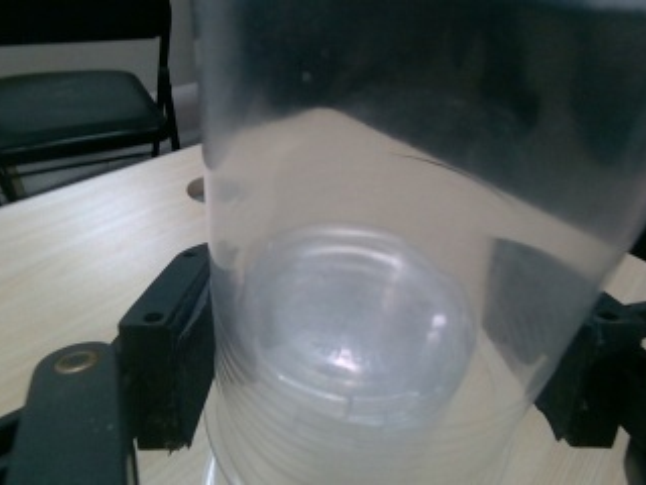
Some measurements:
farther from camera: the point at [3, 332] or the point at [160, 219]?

the point at [160, 219]

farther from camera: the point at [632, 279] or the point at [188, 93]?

the point at [188, 93]

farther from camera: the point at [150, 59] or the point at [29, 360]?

the point at [150, 59]

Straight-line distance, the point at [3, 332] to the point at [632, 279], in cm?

about 50.8 centimeters

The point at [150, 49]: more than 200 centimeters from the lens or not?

no

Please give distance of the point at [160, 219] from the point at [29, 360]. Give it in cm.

about 15.8 centimeters

